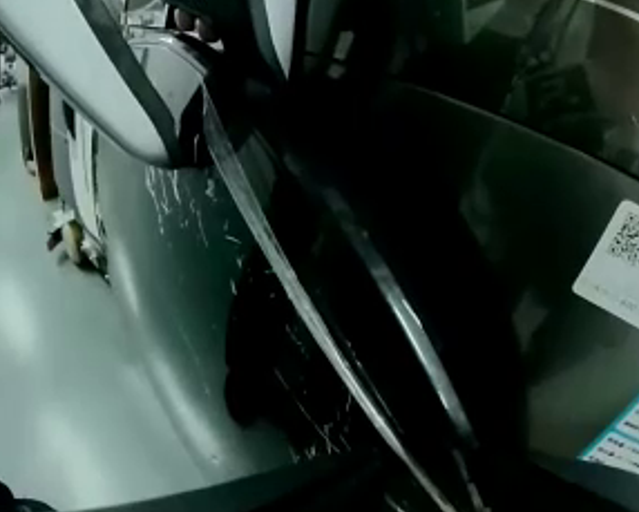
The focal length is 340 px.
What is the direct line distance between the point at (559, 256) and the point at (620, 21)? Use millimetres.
77 mm

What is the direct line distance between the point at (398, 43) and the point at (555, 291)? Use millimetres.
108 mm

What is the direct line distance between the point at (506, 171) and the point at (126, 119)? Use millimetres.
130 mm

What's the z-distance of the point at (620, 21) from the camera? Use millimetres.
61 mm

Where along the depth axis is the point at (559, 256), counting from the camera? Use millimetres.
92 mm

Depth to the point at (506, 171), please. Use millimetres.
99 mm

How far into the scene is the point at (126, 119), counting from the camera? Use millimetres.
114 mm

